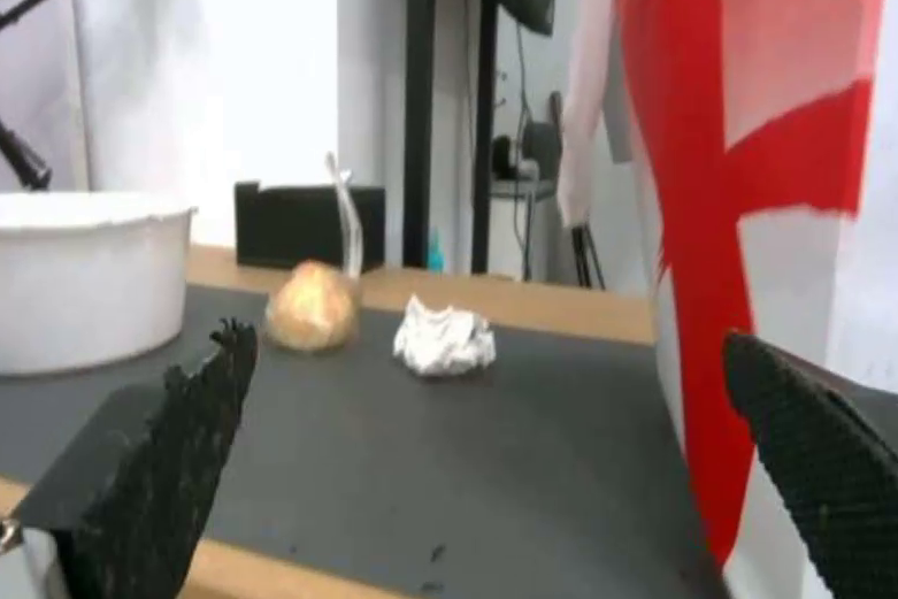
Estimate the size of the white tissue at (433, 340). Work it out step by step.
Real size ≈ 8.7 cm
Edge pixels: (398, 330), (494, 358)
Size in the image = √((494 - 398)² + (358 - 330)²) = 100 px
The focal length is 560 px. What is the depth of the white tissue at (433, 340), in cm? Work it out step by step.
Distance = focal length × real size / size in the image = 560 × 8.7 / 100 = 48.7 cm
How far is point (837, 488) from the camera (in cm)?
8.9
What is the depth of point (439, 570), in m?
0.265
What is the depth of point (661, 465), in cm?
36.0
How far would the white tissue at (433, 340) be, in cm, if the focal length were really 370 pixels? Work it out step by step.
Distance = focal length × real size / size in the image = 370 × 8.7 / 100 = 32.2 cm
